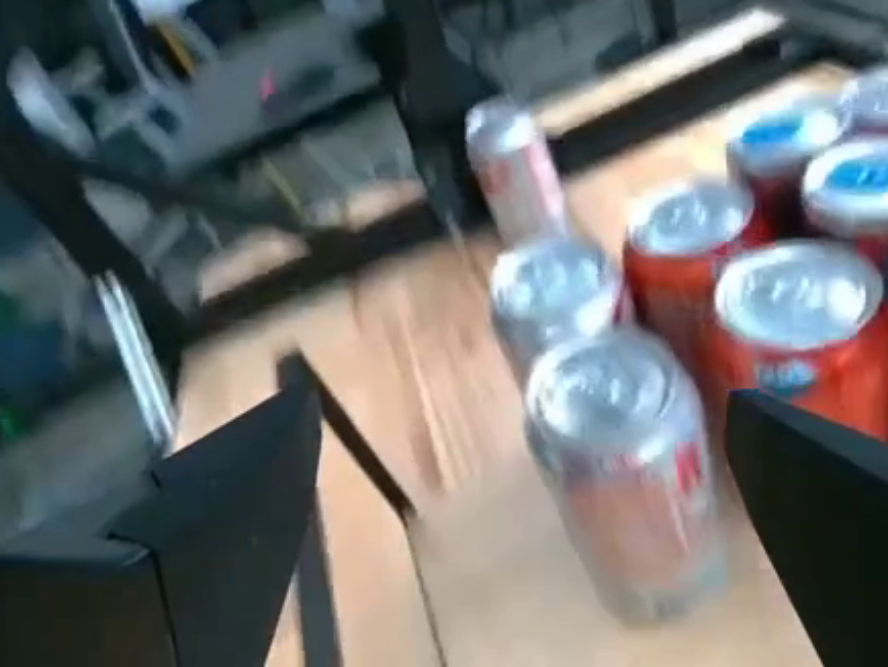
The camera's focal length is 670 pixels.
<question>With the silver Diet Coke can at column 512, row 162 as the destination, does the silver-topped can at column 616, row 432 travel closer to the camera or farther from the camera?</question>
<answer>farther</answer>
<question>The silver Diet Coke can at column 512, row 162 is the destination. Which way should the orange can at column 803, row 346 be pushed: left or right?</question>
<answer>left</answer>
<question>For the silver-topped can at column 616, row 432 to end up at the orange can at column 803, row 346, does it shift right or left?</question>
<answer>right</answer>
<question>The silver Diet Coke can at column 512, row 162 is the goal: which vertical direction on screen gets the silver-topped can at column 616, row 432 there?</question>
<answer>up</answer>
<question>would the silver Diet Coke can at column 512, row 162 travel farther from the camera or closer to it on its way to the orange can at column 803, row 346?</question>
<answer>closer</answer>
